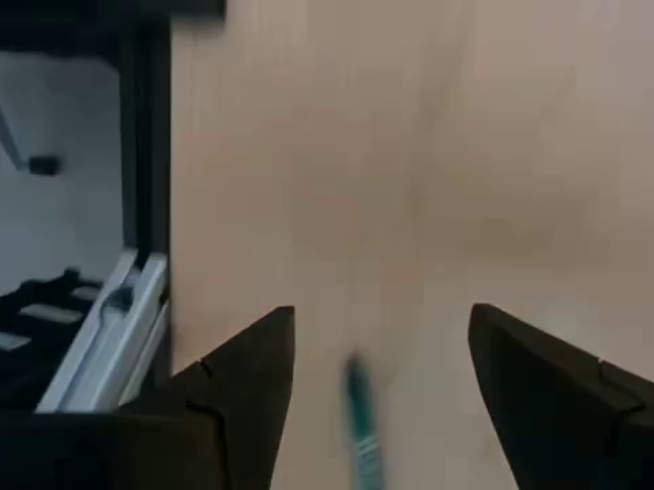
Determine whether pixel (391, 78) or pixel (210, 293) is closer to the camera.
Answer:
pixel (391, 78)
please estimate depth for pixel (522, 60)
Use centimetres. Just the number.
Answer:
11.7
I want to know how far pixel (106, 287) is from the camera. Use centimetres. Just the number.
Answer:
16.3
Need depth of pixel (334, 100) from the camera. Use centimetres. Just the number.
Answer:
13.3
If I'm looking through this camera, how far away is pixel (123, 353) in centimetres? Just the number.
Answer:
15.4
